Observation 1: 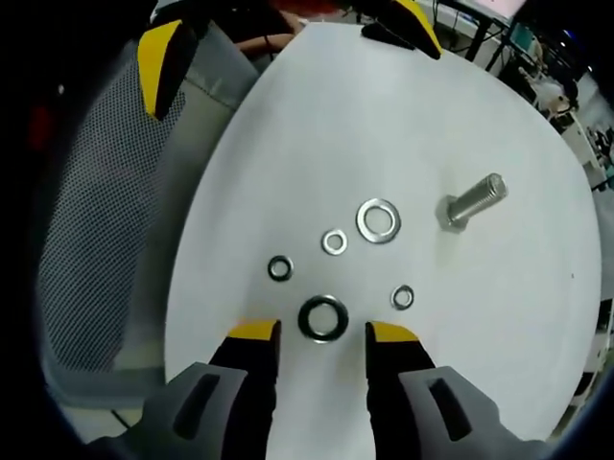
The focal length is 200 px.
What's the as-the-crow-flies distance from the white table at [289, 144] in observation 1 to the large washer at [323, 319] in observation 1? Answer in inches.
5.9 inches
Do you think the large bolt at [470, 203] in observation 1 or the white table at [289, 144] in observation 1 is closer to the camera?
The large bolt
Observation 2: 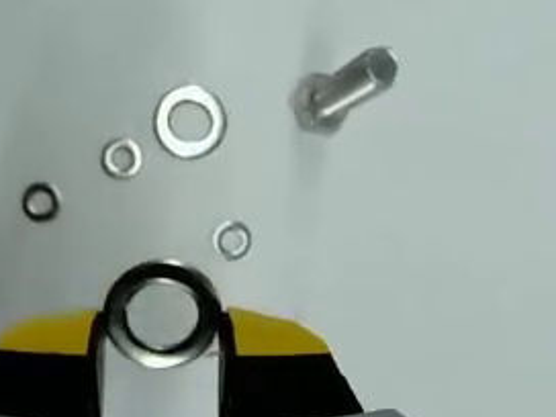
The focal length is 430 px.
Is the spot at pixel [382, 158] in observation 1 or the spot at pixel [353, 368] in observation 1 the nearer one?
The spot at pixel [353, 368] in observation 1
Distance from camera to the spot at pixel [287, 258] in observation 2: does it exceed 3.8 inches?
Yes
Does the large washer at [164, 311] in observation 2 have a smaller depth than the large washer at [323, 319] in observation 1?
No
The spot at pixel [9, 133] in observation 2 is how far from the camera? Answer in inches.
7.0 inches
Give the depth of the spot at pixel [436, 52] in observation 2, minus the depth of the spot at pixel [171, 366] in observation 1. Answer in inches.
5.4 inches
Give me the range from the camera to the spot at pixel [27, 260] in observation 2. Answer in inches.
7.1 inches
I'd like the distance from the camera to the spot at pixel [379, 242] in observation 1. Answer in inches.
5.8 inches
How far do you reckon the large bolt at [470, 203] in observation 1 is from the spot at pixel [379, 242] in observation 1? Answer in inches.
3.0 inches
